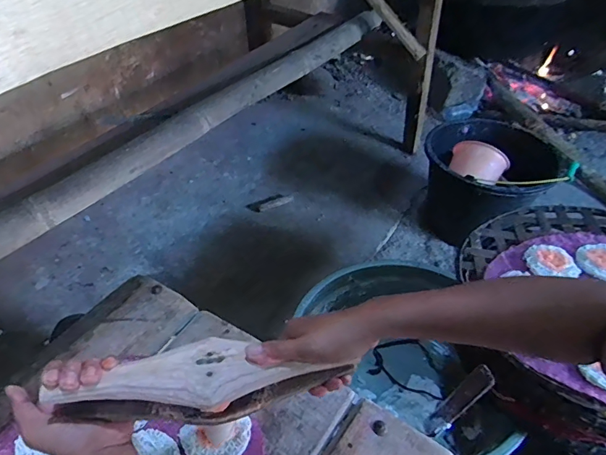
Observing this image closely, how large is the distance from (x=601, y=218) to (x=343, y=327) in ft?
2.188

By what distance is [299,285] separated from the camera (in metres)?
1.054

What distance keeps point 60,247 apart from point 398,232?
0.945m

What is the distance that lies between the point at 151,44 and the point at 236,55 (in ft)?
1.145

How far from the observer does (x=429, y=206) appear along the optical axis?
120.2cm

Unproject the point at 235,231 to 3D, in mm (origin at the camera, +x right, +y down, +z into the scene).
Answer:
(-188, 11, 1196)

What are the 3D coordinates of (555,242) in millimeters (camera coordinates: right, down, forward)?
(442, 26, 772)

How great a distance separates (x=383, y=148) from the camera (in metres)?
1.532

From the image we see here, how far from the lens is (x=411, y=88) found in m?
1.367

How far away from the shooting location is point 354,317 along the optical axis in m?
0.422

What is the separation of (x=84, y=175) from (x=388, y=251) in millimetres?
776

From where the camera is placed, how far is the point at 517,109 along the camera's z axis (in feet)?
5.622

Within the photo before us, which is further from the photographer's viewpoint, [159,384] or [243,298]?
[243,298]

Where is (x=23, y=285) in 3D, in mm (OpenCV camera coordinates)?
(-706, 147, 1073)

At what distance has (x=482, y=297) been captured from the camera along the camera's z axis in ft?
1.333

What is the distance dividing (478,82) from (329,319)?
5.176 ft

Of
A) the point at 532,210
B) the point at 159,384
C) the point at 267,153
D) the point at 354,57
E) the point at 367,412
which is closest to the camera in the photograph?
the point at 159,384

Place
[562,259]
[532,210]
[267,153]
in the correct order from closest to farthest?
[562,259] → [532,210] → [267,153]

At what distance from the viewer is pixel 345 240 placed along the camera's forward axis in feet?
3.921

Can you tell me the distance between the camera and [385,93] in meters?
1.886

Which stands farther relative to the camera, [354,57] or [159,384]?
[354,57]

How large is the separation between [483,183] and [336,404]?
2.235 feet

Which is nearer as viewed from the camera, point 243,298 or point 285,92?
point 243,298
